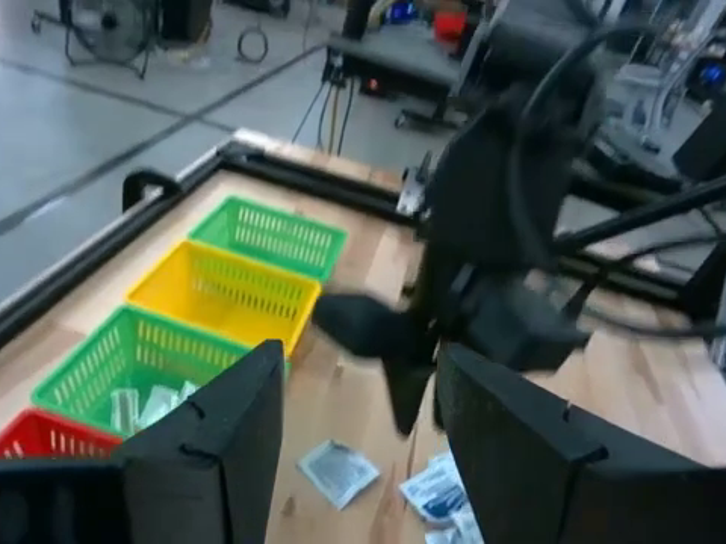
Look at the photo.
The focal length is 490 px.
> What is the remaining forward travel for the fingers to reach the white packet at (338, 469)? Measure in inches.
8.8
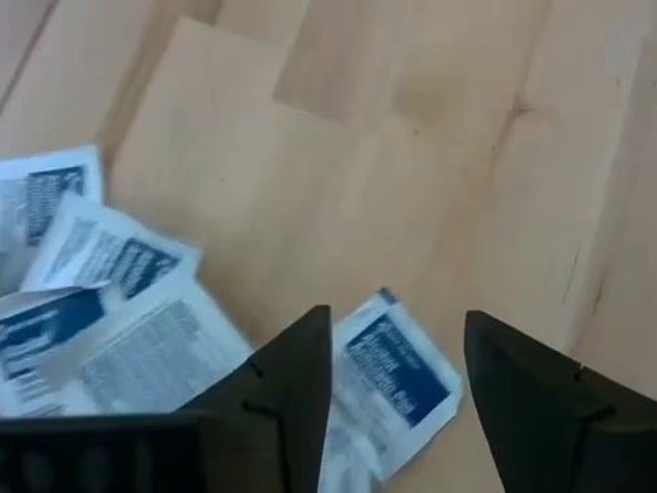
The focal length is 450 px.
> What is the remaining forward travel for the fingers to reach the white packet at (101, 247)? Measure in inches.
1.5
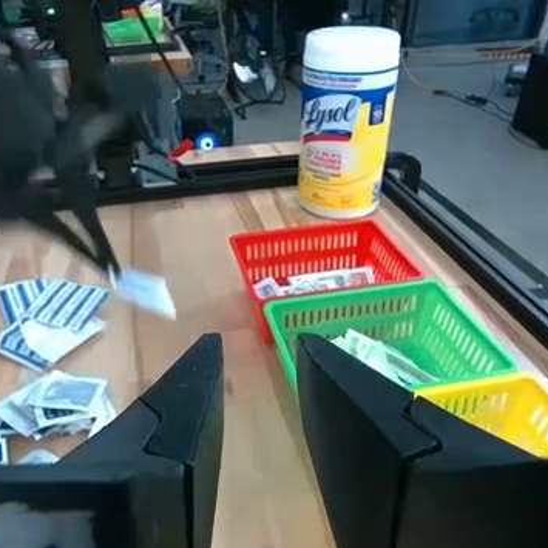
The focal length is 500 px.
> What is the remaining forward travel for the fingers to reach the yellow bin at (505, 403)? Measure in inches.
7.4
